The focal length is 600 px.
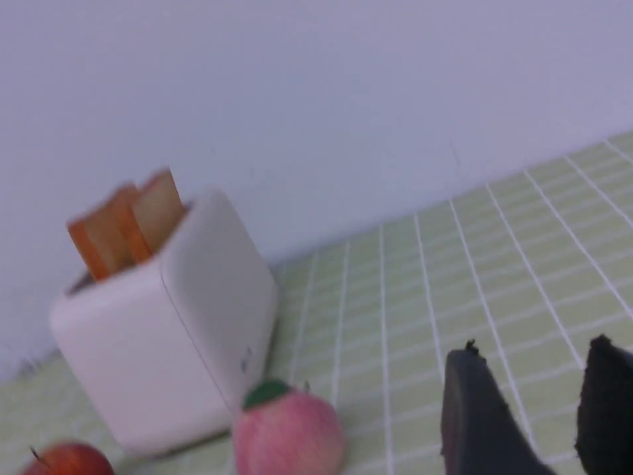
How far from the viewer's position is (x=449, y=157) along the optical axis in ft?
2.53

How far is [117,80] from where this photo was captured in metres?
0.76

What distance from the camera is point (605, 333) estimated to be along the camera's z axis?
43.6 centimetres

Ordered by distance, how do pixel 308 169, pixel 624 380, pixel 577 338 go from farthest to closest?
pixel 308 169 → pixel 577 338 → pixel 624 380

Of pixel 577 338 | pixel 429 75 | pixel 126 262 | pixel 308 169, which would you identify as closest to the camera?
pixel 577 338

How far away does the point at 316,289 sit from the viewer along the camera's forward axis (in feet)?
2.45

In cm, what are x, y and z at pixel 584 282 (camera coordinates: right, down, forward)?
(22.1, 3.7, 50.3)

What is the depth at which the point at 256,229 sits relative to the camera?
0.83 meters

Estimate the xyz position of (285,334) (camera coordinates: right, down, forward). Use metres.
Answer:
(-0.035, 0.110, 0.677)

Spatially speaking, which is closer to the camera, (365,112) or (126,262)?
(126,262)

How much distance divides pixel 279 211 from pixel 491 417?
0.74 meters

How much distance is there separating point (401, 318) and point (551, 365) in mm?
177

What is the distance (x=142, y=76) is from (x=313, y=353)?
0.41m

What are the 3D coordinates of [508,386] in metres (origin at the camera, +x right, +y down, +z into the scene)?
(0.137, 0.107, 0.433)

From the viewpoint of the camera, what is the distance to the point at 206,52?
73.9cm

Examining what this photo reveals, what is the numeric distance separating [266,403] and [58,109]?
21.44 inches

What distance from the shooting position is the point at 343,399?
514 mm

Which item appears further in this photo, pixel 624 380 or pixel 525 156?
pixel 525 156

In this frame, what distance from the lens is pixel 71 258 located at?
853mm

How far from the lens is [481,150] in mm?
765

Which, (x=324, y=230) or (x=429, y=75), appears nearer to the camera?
(x=429, y=75)

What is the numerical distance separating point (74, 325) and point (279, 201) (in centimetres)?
39.0

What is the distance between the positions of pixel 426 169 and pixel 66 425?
21.19 inches
